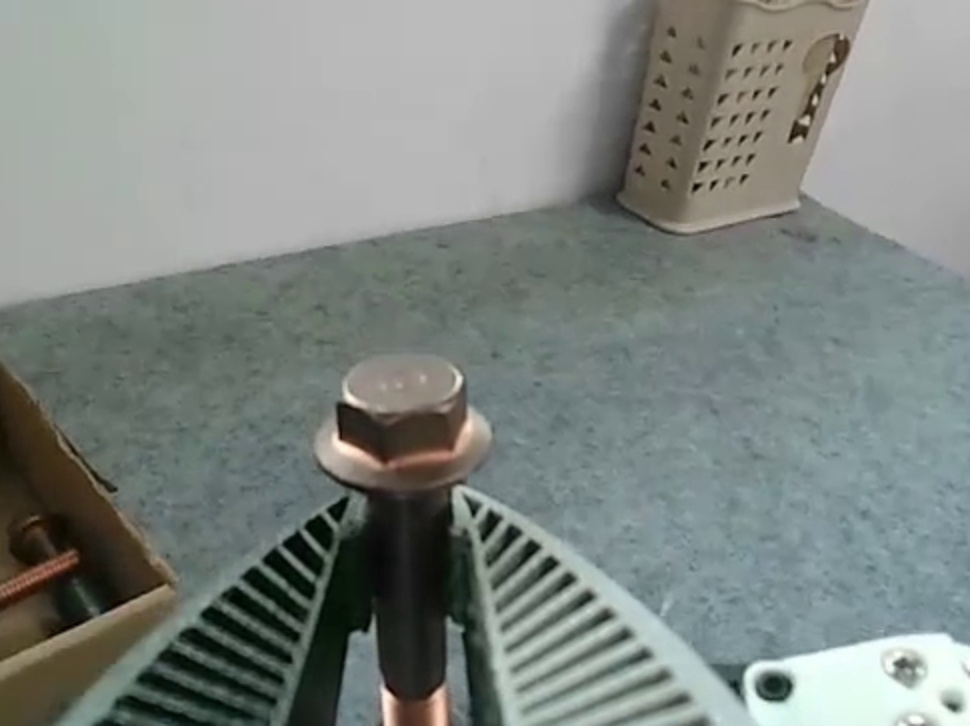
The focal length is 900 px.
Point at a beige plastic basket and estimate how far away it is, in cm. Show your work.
Position in the image: (745, 71)
Endpoints: (719, 227), (761, 5)
Size in the image = sqrt((761 - 719)**2 + (227 - 5)**2) = 226 px
Real size ~ 16.0 cm
Distance from the camera = focal length * real size / size in the image = 900 * 16.0 / 226 = 63.7 cm
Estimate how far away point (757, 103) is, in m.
0.643
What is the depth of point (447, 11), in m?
0.534
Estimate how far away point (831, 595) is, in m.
0.365
